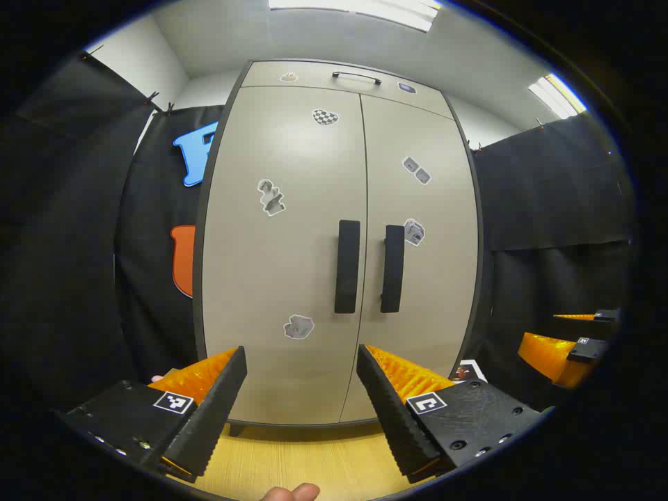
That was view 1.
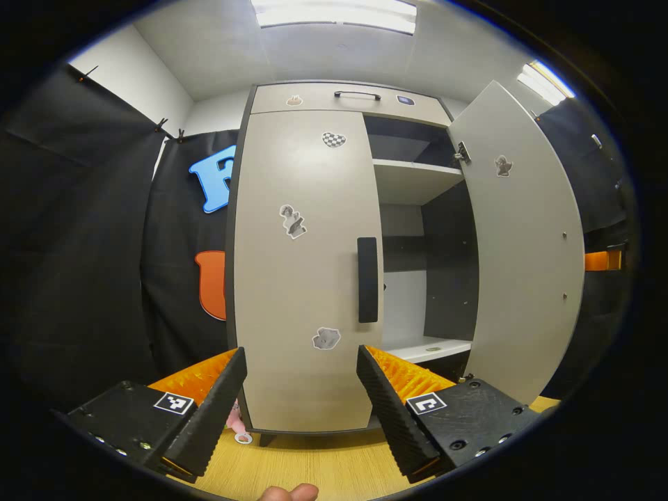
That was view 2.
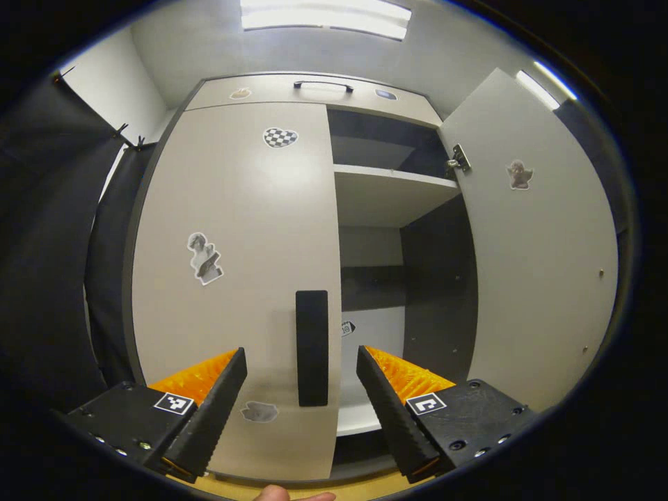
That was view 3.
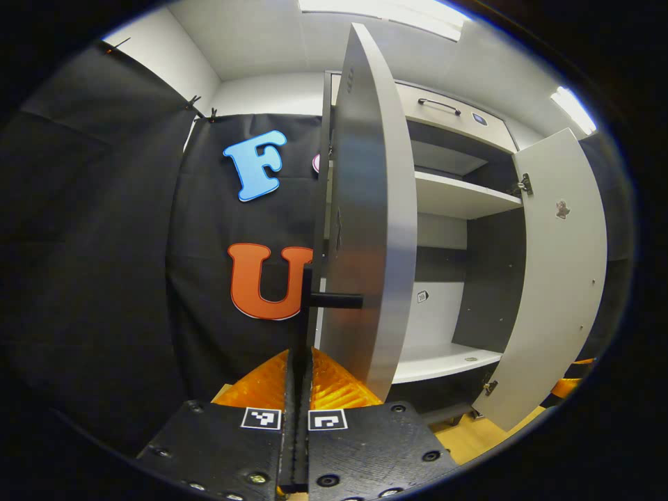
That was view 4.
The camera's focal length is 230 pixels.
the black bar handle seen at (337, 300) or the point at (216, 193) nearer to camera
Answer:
Between the black bar handle seen at (337, 300) and the point at (216, 193), the one more in the foreground is the black bar handle seen at (337, 300).
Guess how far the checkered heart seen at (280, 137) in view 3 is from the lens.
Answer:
The picture puts the checkered heart seen at (280, 137) in view 3 at a depth of 258 millimetres.
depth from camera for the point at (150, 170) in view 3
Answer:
The z-distance from the camera to the point at (150, 170) in view 3 is 199 millimetres.
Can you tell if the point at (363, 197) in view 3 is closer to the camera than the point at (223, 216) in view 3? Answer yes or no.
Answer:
No
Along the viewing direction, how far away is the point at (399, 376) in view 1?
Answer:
The estimated depth of the point at (399, 376) in view 1 from the camera is 103 millimetres.
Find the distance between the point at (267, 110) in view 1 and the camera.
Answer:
Judging by eye, the point at (267, 110) in view 1 is 304 millimetres from the camera.
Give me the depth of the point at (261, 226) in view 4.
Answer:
The point at (261, 226) in view 4 sits 738 millimetres from the camera.
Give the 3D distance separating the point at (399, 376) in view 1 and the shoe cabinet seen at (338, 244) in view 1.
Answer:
Between the point at (399, 376) in view 1 and the shoe cabinet seen at (338, 244) in view 1, the distance is 240 millimetres.
